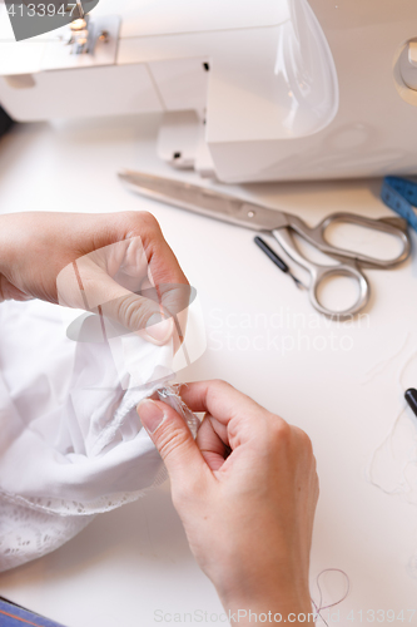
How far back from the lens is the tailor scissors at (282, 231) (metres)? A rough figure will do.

0.52 metres

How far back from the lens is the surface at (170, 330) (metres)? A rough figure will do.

0.41 metres

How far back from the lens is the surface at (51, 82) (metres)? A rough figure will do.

0.54 metres

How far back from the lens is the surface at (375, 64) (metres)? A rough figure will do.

0.44 metres

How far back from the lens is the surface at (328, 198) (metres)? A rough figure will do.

0.54 metres

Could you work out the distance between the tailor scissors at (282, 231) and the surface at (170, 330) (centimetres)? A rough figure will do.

15 centimetres

